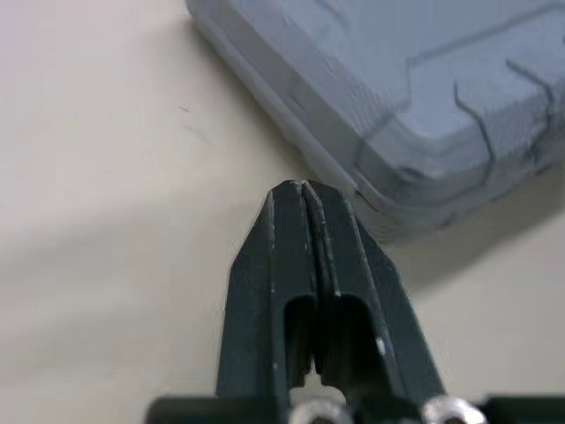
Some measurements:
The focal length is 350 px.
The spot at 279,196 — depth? 7.7 cm
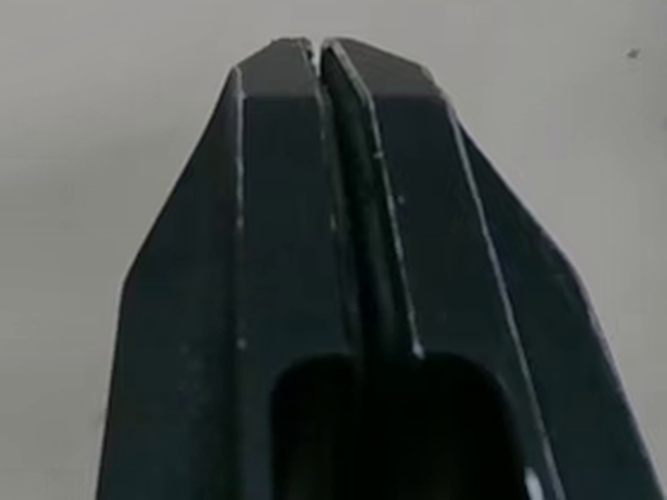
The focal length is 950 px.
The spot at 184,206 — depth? 6.7 cm
